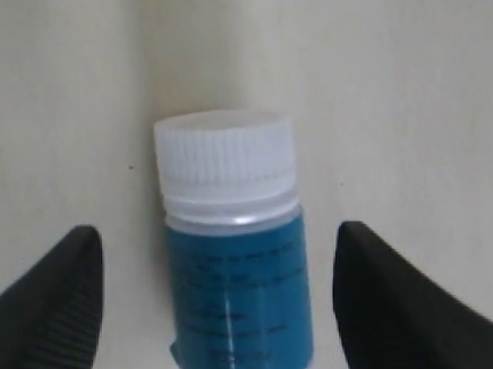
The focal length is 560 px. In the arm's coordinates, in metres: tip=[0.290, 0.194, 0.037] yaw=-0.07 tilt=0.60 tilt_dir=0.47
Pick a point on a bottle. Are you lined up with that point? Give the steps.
Bottle: pixel (237, 297)
Where the gripper would land, going straight down: (182, 239)
Offset right in the picture ~ 0.010 m
Offset up in the picture ~ -0.013 m
Picture right, in the arm's axes = (cos(yaw), sin(yaw)) = (cos(-0.07), sin(-0.07)) = (0.998, -0.070)
Picture up, in the arm's axes = (-sin(yaw), cos(yaw)) = (0.070, 0.998)
Move = offset right * picture right + offset up * picture up = 0.010 * (0.998, -0.070) + (-0.013) * (0.070, 0.998) = (0.009, -0.014) m
Goal = tip + move = (0.290, 0.194) + (0.009, -0.014) = (0.299, 0.180) m
Length of the move = sqrt(0.009**2 + (-0.014)**2) = 0.017 m
Lined up (within 0.02 m)? 0.017 < 0.02, so yes
